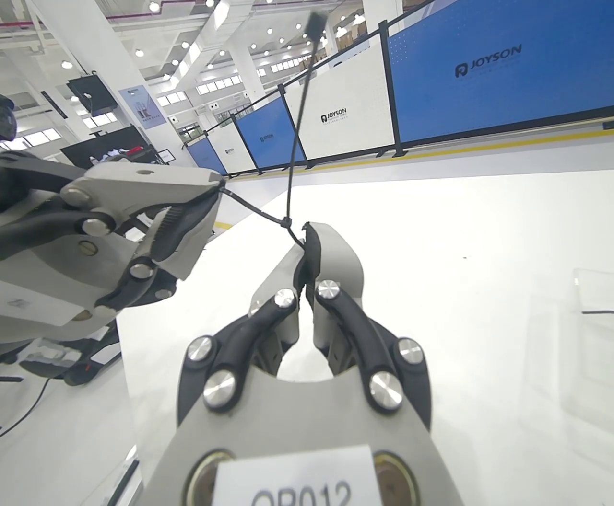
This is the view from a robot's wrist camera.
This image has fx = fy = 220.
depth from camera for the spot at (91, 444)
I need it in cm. From the viewpoint of this photo, the spot at (91, 444) is 87.5 centimetres away.
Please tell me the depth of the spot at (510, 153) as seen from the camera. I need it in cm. The spot at (510, 153) has a depth from the camera of 149.9 centimetres.
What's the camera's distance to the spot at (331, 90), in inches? The spot at (331, 90) is at a depth of 88.2 inches.
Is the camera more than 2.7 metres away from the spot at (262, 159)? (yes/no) yes
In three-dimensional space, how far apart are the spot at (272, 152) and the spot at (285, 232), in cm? The Euclidean distance from the spot at (272, 152) to the spot at (285, 232) measures 324.3 centimetres.
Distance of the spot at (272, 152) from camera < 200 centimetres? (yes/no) no
